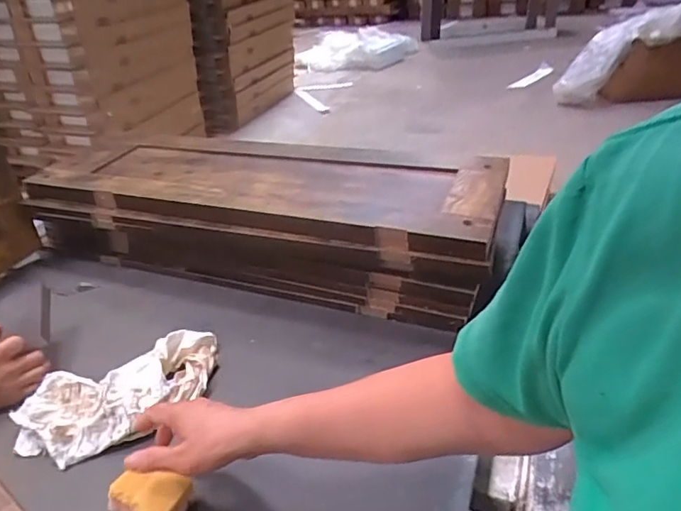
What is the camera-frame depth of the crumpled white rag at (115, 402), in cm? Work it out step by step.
Opposite edges: (15, 441), (217, 355)
True size parallel to the image plane ≈ 27.3 cm
Apparent size = √((217 − 15)² + (441 − 355)²) = 220 px
Focal length ≈ 520 px
Distance from the camera = focal length × true size / apparent size = 520 × 27.3 / 220 = 64.5 cm
